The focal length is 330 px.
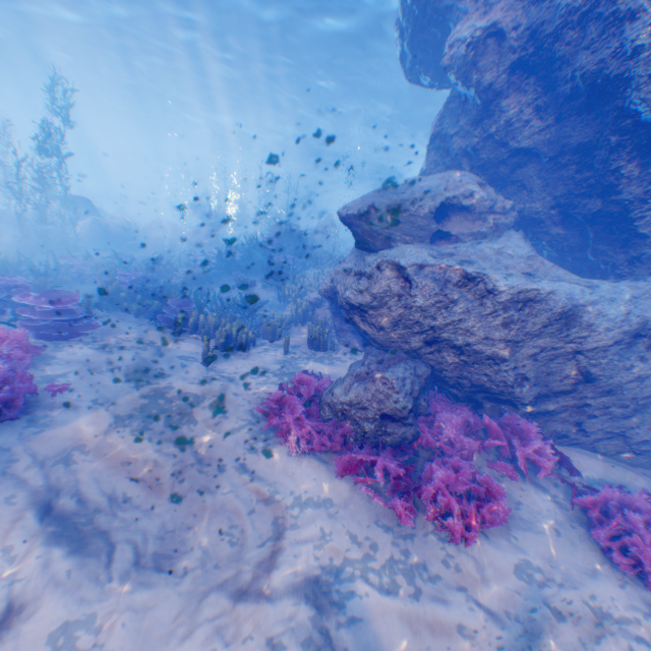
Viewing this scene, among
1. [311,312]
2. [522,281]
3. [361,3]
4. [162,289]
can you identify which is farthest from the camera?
[361,3]

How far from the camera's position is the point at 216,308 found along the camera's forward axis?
12.0m

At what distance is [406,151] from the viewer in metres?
34.0

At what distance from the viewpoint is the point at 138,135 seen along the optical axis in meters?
55.0

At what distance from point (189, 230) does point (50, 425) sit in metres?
20.2

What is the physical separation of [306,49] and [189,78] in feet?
42.3

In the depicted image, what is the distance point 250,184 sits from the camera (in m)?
66.5

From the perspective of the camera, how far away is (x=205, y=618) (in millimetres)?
3453

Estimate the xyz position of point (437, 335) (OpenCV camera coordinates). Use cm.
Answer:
(213, 18, 616)

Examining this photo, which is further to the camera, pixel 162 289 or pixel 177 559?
pixel 162 289

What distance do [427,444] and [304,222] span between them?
55.9 meters

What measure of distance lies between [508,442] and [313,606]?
4.51m

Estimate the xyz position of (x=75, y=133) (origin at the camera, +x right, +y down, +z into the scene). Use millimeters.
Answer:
(-51018, -39173, 66500)

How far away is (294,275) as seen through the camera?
13.7 metres

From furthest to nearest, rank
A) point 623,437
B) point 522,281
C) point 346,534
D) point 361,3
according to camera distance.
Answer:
1. point 361,3
2. point 623,437
3. point 522,281
4. point 346,534

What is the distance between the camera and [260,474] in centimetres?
515

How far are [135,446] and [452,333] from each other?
5671 millimetres

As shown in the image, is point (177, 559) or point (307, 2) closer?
point (177, 559)

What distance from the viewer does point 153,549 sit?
396 cm

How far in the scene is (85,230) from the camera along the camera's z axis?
19516 millimetres

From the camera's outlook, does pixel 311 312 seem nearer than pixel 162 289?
Yes

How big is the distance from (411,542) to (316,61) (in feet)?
78.0

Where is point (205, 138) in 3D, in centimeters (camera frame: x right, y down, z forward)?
(-1728, -2699, 4706)
